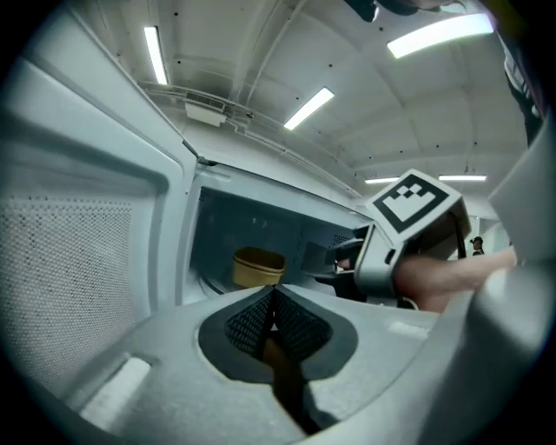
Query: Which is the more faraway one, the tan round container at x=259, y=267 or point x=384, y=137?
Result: point x=384, y=137
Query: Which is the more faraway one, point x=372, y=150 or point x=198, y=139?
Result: point x=372, y=150
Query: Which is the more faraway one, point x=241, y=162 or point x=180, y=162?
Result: point x=241, y=162
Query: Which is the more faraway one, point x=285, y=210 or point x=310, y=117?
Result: point x=310, y=117
